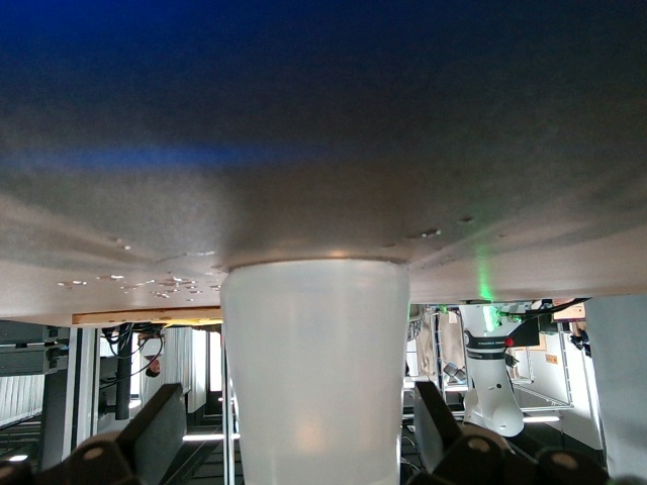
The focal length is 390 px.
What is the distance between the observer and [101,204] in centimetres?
6.2

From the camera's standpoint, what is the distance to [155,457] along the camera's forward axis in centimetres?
12.3

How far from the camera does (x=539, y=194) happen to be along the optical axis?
0.066 metres

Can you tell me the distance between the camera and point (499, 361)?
1.206 metres

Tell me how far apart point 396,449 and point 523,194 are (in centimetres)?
10.3

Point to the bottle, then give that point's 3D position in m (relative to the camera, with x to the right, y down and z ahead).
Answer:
(314, 375), at (-0.003, 0.039, 0.117)

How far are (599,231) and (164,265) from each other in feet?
0.417

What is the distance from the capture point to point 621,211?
81mm

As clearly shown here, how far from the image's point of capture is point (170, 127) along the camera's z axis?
40 mm

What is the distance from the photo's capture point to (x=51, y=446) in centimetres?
88.5

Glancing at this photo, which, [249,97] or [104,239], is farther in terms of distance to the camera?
[104,239]

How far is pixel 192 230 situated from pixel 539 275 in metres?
0.203

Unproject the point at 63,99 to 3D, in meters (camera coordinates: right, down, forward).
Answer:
(-0.023, -0.013, 0.034)

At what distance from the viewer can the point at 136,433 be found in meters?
0.114

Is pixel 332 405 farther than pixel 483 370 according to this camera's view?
No

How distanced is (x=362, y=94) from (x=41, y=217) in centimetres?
6.3

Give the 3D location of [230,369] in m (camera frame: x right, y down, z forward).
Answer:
(-0.034, 0.044, 0.138)

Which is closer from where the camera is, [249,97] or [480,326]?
[249,97]
